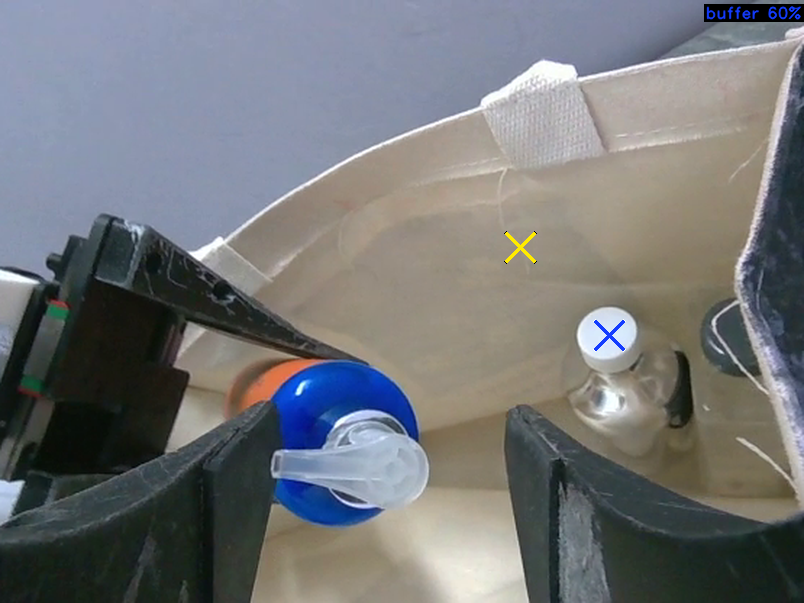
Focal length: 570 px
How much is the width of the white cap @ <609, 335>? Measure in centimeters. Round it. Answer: 3 cm
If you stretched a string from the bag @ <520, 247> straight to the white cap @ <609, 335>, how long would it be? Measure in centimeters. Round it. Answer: 6 cm
